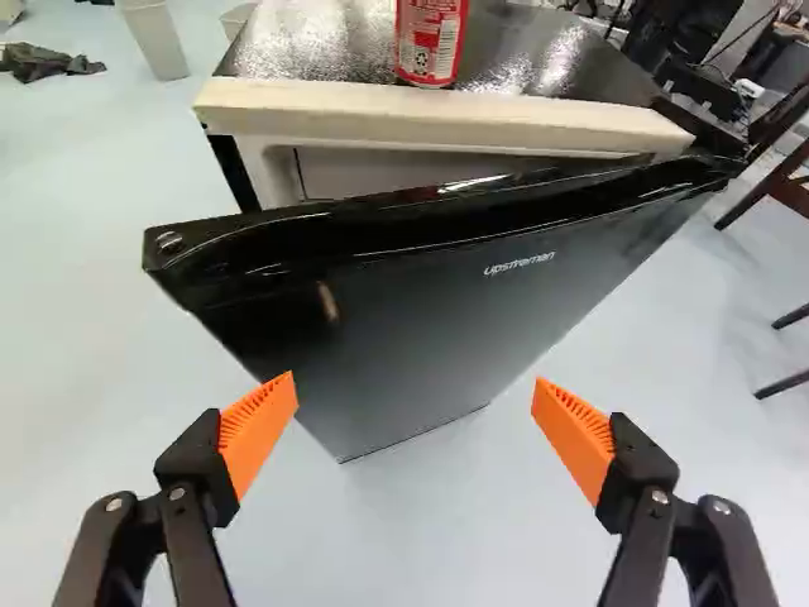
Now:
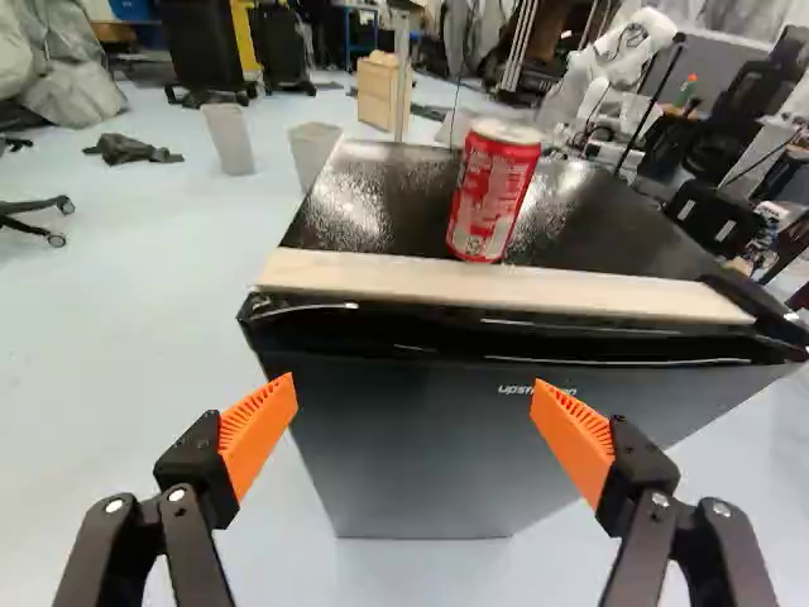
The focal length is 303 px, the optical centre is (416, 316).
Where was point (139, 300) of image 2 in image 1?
[90, 227]
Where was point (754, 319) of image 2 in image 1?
[693, 137]
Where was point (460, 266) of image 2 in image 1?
[410, 91]
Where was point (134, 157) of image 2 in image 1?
[48, 70]
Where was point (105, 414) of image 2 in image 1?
[85, 340]
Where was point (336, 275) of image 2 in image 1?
[277, 98]
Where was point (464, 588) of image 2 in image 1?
[446, 448]
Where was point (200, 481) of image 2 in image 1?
on the gripper
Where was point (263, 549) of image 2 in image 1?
hidden
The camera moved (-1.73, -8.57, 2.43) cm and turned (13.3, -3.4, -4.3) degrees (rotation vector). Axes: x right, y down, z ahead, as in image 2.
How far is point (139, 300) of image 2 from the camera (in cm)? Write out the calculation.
Match in image 1: (90, 227)
Lens distortion: too large to triangulate
Depth by eye ≈ 123.9 cm
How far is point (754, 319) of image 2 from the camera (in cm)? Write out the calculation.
Match in image 1: (693, 137)
Lens distortion: too large to triangulate
Depth by eye ≈ 26.6 cm
